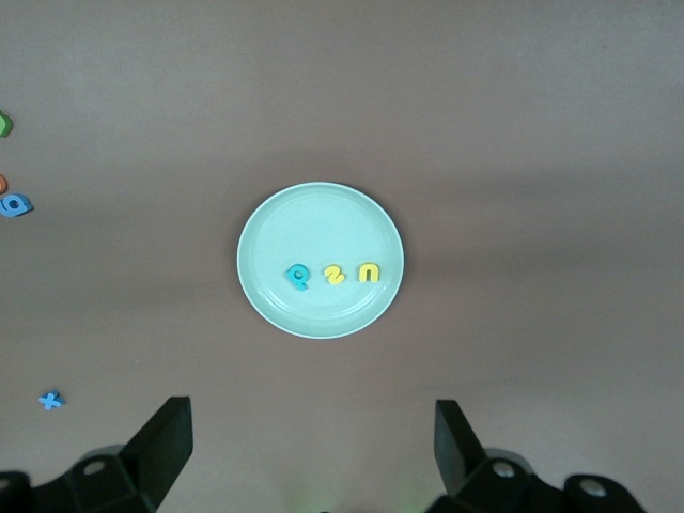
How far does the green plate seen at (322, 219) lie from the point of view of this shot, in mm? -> 497 mm
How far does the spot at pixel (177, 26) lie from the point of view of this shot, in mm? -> 432 mm
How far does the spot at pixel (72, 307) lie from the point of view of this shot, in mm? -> 538 mm
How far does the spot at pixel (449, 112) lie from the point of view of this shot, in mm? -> 462 mm
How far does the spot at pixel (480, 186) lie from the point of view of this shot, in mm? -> 490 mm
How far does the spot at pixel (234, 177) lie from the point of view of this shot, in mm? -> 484 mm
